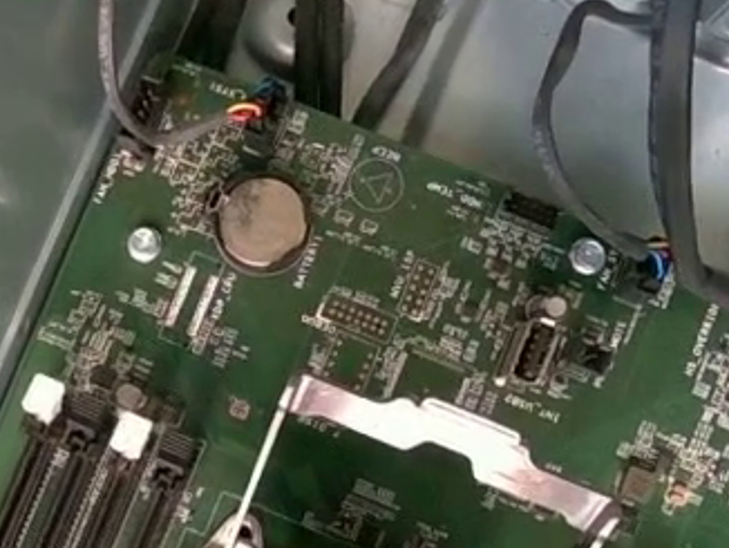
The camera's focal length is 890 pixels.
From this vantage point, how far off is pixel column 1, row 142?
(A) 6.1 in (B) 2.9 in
A
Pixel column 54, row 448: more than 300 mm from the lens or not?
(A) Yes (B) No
B
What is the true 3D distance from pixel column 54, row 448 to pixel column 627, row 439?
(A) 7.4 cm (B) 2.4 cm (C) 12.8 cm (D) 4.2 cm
C
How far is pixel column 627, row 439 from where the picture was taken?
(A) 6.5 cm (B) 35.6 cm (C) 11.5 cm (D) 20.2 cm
D
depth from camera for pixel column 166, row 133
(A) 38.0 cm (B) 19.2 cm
B
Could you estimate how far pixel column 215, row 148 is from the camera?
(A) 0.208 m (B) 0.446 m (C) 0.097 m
A
